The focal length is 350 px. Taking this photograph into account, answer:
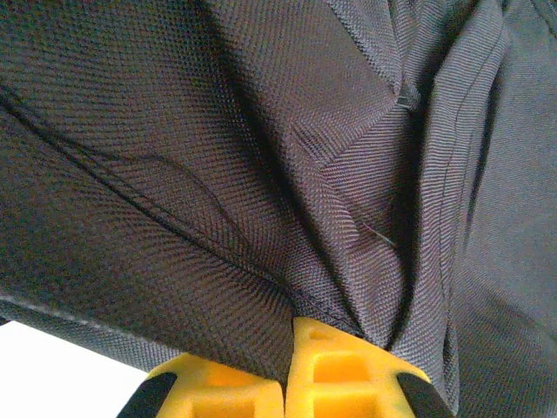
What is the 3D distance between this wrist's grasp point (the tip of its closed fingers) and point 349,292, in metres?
0.030

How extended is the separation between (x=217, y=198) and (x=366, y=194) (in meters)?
0.061

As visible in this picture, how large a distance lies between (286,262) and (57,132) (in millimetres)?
70

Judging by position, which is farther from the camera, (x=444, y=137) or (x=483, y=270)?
(x=483, y=270)

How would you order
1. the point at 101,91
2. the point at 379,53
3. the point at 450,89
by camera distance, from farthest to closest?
the point at 450,89
the point at 379,53
the point at 101,91

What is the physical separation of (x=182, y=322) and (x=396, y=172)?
105mm

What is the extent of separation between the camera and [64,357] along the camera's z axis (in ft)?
0.398

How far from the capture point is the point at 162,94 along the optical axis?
94mm

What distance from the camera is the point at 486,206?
187 mm

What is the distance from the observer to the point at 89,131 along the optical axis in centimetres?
8.1

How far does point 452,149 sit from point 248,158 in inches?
3.97

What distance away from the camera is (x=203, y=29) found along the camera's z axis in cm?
9.8

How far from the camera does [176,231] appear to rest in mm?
88

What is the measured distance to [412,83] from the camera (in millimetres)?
156

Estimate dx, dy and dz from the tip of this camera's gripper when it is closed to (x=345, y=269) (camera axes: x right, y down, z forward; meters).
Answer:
(0.020, -0.015, 0.017)

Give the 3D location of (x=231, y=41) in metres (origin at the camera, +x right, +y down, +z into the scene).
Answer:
(-0.013, -0.048, 0.097)

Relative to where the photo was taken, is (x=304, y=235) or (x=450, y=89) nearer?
(x=304, y=235)

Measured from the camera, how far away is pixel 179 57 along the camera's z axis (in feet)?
0.321

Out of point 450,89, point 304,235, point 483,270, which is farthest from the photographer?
point 483,270

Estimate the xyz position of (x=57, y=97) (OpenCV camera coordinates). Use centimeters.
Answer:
(-5.1, -2.6, 7.9)

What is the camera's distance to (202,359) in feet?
0.225

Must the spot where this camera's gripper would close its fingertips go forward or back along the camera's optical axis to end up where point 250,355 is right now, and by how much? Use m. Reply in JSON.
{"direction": "back", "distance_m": 0.023}

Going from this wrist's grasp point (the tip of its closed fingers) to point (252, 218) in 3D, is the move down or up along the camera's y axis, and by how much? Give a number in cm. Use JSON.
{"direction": "up", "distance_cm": 3.2}

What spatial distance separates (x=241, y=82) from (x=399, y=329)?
0.322 feet

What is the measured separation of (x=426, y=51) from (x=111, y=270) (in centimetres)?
16.3

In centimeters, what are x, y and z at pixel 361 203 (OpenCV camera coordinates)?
(3.2, -0.3, 12.9)
